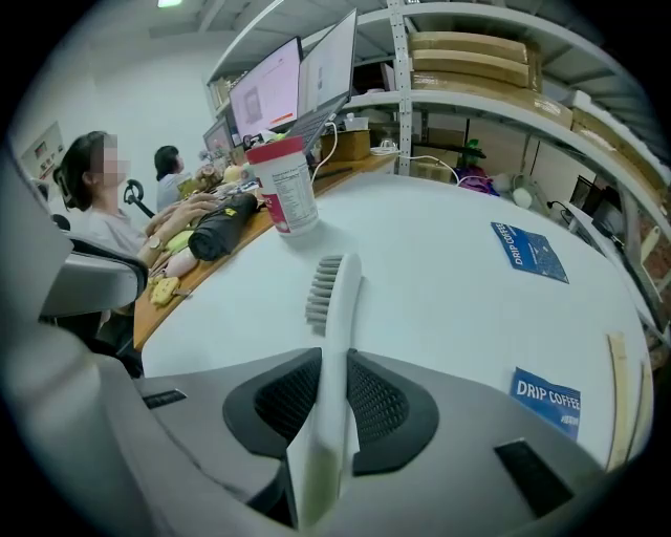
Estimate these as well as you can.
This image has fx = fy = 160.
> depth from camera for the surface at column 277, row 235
245 millimeters
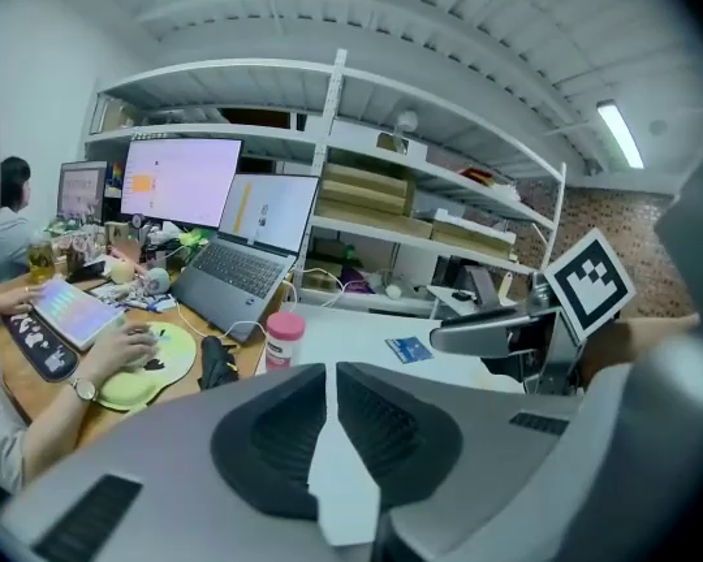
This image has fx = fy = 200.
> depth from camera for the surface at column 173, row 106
1111 millimeters
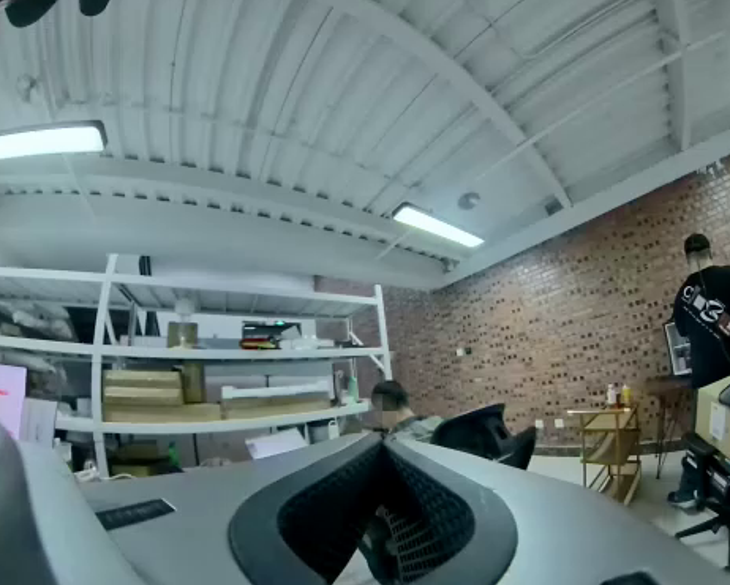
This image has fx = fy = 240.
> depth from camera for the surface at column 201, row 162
1962 millimeters
